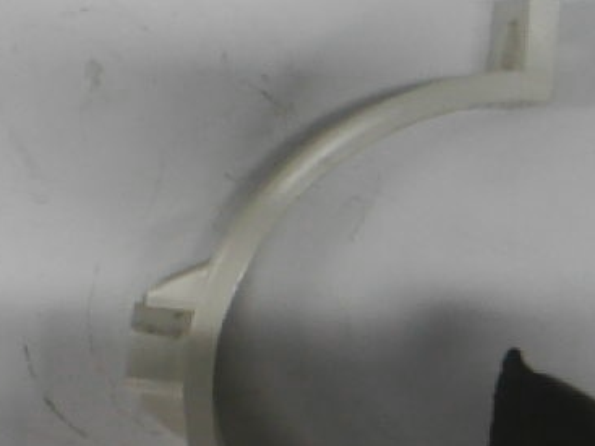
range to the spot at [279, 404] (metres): 0.170
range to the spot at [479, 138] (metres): 0.170
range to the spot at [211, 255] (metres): 0.166
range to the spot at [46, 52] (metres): 0.159
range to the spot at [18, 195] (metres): 0.161
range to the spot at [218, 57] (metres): 0.163
